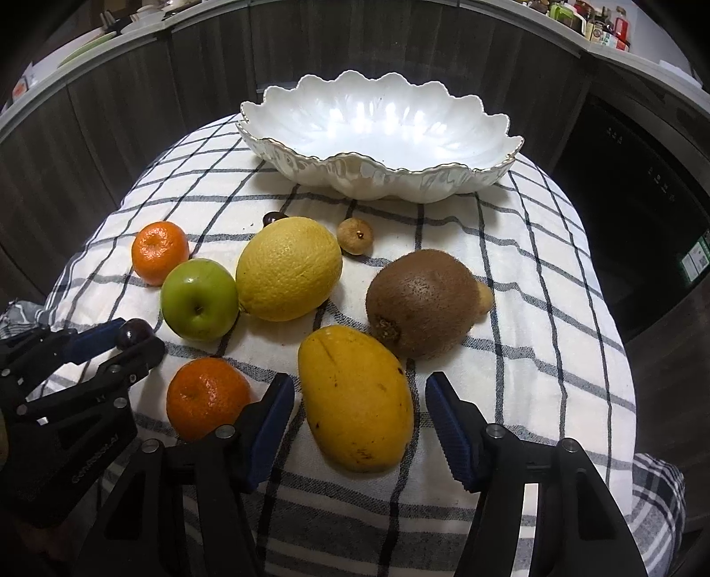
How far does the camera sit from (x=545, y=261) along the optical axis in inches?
8.02

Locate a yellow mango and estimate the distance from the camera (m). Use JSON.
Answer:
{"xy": [357, 397], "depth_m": 0.105}

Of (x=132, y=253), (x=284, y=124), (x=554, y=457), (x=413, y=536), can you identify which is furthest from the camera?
(x=284, y=124)

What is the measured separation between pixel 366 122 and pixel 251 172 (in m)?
0.172

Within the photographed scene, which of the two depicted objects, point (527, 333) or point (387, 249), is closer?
point (527, 333)

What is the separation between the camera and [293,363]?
147 mm

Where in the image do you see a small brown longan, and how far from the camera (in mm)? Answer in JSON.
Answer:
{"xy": [355, 236], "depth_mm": 178}

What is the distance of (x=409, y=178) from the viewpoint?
0.532 ft

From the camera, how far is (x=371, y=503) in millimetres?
108

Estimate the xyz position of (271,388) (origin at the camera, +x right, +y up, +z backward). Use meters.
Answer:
(-0.034, -0.032, -0.099)

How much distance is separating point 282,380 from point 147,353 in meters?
0.093

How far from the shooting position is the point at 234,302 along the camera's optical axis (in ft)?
0.448

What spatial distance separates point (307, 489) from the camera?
0.112 meters

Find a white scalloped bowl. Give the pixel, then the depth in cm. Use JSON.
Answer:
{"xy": [382, 133], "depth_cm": 29.8}

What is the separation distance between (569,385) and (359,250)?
178 mm

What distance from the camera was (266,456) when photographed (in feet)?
0.240

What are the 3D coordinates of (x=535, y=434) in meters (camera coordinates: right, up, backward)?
(0.107, -0.079, -0.128)

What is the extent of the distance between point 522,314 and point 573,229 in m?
0.177

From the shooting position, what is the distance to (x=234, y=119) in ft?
1.112

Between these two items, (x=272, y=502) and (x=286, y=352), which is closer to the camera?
(x=272, y=502)
